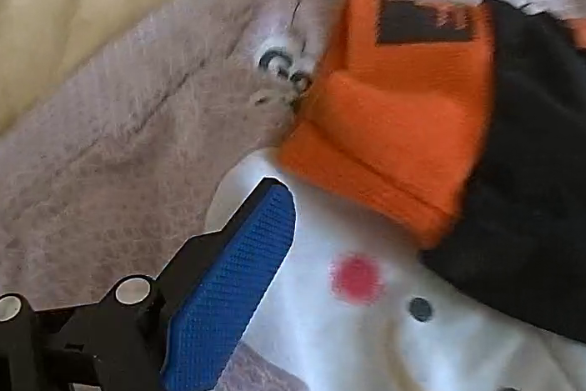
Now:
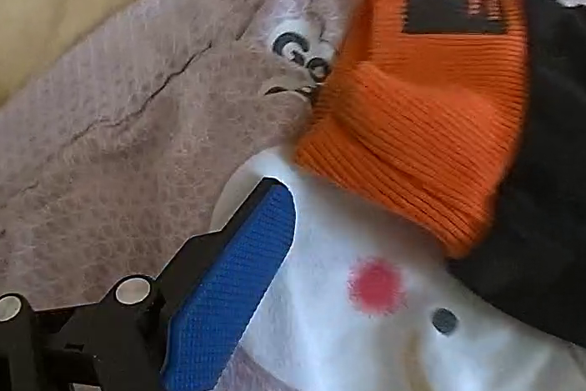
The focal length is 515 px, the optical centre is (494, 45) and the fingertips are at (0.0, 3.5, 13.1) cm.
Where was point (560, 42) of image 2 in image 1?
[524, 48]
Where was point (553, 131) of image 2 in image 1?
[517, 130]
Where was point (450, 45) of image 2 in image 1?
[420, 54]
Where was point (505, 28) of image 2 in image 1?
[472, 36]
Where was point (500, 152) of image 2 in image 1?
[467, 151]
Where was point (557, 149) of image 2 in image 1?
[522, 147]
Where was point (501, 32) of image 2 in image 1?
[468, 39]
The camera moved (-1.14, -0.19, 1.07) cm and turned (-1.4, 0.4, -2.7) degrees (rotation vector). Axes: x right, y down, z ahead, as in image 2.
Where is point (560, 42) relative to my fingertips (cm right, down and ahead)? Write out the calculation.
Match in image 1: (524, 48)
Lens distortion: small
Corrected for the turn = (524, 48) rotated by (1.4, -0.4, 2.7) degrees = (521, 37)
Disparity in x = 521 - 560 = -39 px
Pixels from centre = 521 - 494 = 27 px
Depth = (focal length × move right - pixels from centre × move ahead) / disparity = (515 × (-1.14) - 27 × 1.07) / (-39) = (-587.1 - 28.89) / (-39) = -615.99 / (-39) = 15.8 cm
Right of the camera = (x - centre x) × depth / focal length = (560 - 494) × 15.8 / 515 = 2.0 cm
Down from the camera = (y - centre y) × depth / focal length = (42 - 45) × 15.8 / 515 = -0.1 cm
Offset = (right, down, depth) - fingertips = (2.0, -0.1, 15.8) - (0.0, 3.5, 13.1) = (2.0, -3.6, 2.7) cm
Between the fingers? no
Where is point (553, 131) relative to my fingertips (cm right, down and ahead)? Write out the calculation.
Match in image 1: (517, 130)
Lens distortion: small
Corrected for the turn = (517, 130) rotated by (1.4, -0.4, 2.7) degrees = (510, 118)
Disparity in x = 510 - 553 = -43 px
Pixels from centre = 510 - 494 = 16 px
Depth = (focal length × move right - pixels from centre × move ahead) / disparity = (515 × (-1.14) - 16 × 1.07) / (-43) = (-587.1 - 17.12) / (-43) = -604.22 / (-43) = 14.1 cm
Right of the camera = (x - centre x) × depth / focal length = (553 - 494) × 14.1 / 515 = 1.6 cm
Down from the camera = (y - centre y) × depth / focal length = (131 - 45) × 14.1 / 515 = 2.4 cm
Offset = (right, down, depth) - fingertips = (1.6, 2.4, 14.1) - (0.0, 3.5, 13.1) = (1.6, -1.1, 1.0) cm
Between the fingers? maybe
